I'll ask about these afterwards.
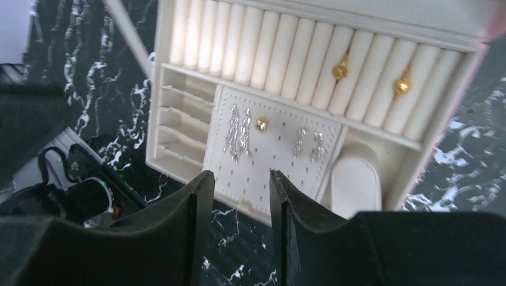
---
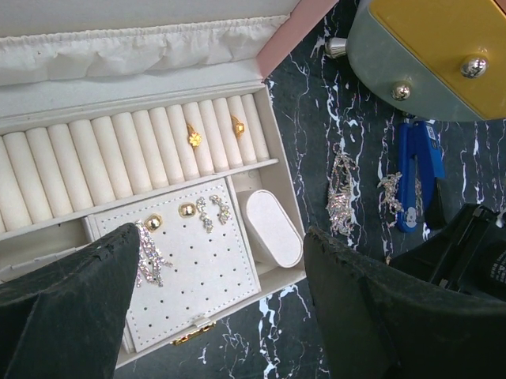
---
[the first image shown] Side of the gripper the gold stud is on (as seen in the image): right
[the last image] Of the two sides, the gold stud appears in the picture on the left.
